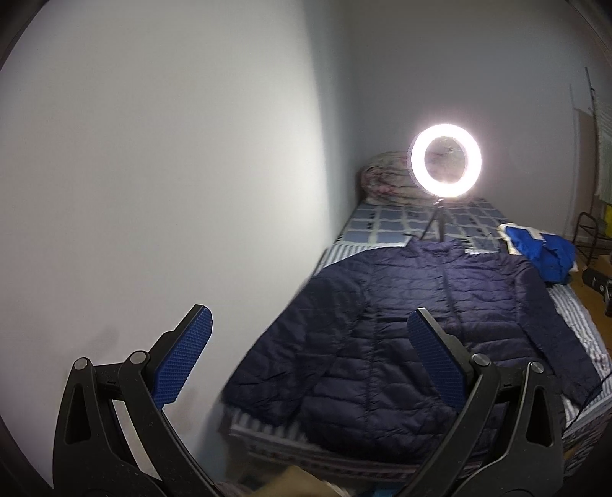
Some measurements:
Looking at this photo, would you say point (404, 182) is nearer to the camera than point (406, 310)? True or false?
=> False.
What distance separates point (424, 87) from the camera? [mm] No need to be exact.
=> 1300 mm.
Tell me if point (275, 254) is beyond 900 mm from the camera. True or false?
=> False.
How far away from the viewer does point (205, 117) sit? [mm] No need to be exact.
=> 286 mm.
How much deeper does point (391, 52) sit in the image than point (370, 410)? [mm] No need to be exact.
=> 942 mm.
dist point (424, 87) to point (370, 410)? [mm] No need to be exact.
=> 1904 mm.
